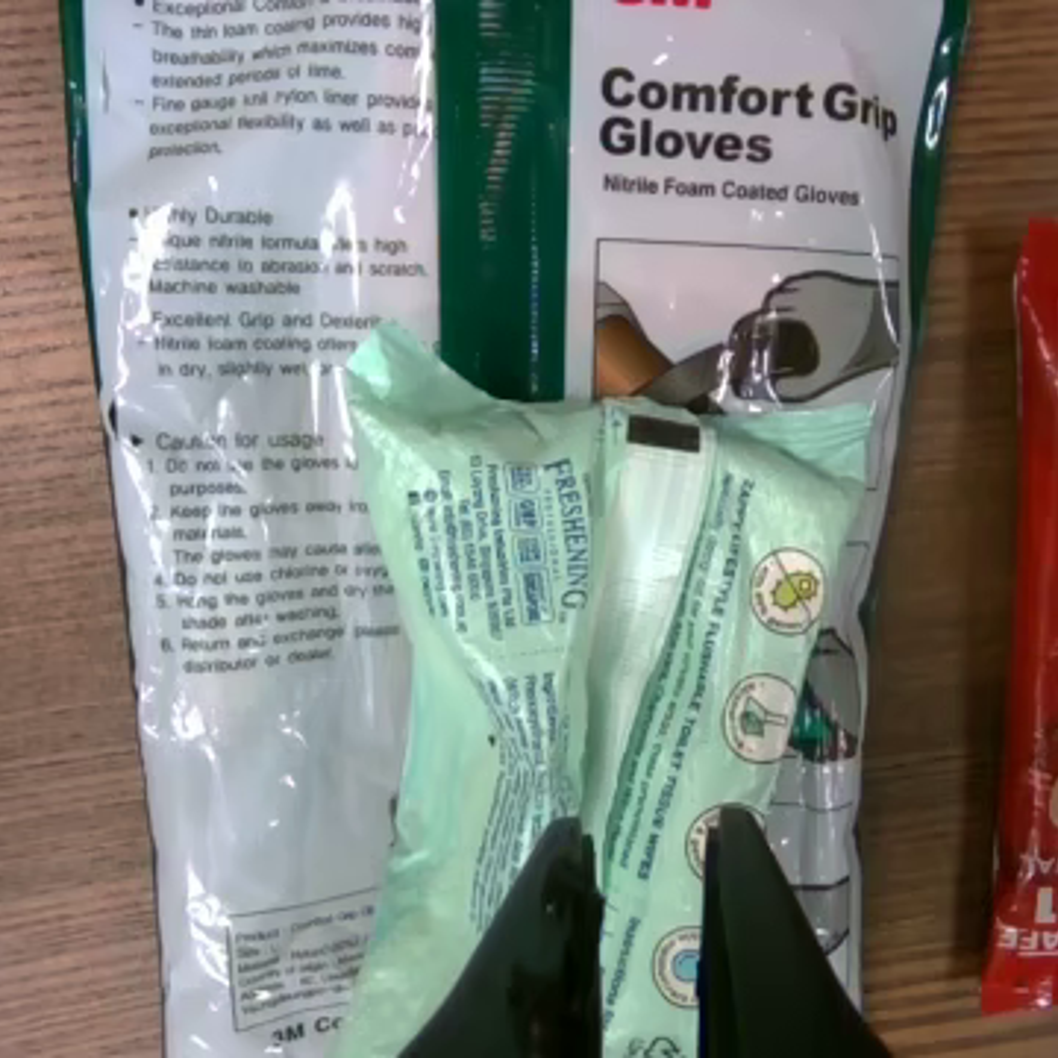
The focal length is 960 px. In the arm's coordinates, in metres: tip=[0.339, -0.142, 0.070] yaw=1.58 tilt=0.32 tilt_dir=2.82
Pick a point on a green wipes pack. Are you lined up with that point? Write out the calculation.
Green wipes pack: pixel (592, 648)
Where the gripper would land: (616, 726)
Error right in the picture ≈ -0.004 m
Error up in the picture ≈ 0.012 m
Picture right, in the arm's axes = (cos(yaw), sin(yaw)) = (cos(1.58), sin(1.58)) = (-0.009, 1.000)
Picture up, in the arm's axes = (-sin(yaw), cos(yaw)) = (-1.000, -0.009)
Move = error right × picture right + error up × picture up = -0.004 × (-0.009, 1.000) + 0.012 × (-1.000, -0.009) = (-0.012, -0.004) m
New position = tip + move = (0.339, -0.142) + (-0.012, -0.004) = (0.327, -0.146) m
Distance to move = √((-0.012)² + (-0.004)²) = 0.013 m
Lined up (within 0.02 m)? 0.013 < 0.02, so yes
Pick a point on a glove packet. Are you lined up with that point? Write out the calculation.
Glove packet: pixel (271, 351)
Where the gripper would land: (616, 726)
Error right in the picture ≈ -0.054 m
Error up in the picture ≈ 0.052 m
Picture right, in the arm's axes = (cos(yaw), sin(yaw)) = (cos(1.58), sin(1.58)) = (-0.009, 1.000)
Picture up, in the arm's axes = (-sin(yaw), cos(yaw)) = (-1.000, -0.009)
Move = error right × picture right + error up × picture up = -0.054 × (-0.009, 1.000) + 0.052 × (-1.000, -0.009) = (-0.052, -0.054) m
New position = tip + move = (0.339, -0.142) + (-0.052, -0.054) = (0.287, -0.196) m
Distance to move = √((-0.052)² + (-0.054)²) = 0.075 m
Lined up (within 0.02 m)? 0.075 ≥ 0.02, so no
